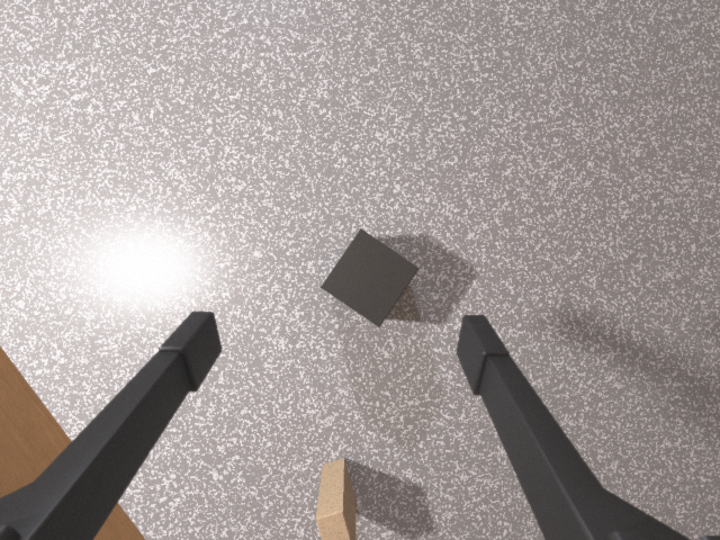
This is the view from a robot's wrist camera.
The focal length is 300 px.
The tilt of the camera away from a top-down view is 2 degrees.
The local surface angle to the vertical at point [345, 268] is 90 degrees.
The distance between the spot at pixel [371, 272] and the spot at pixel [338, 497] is 0.166 m.
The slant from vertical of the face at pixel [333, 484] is 0 degrees.
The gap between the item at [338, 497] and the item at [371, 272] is 0.126 m.
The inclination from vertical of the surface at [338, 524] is 90 degrees.
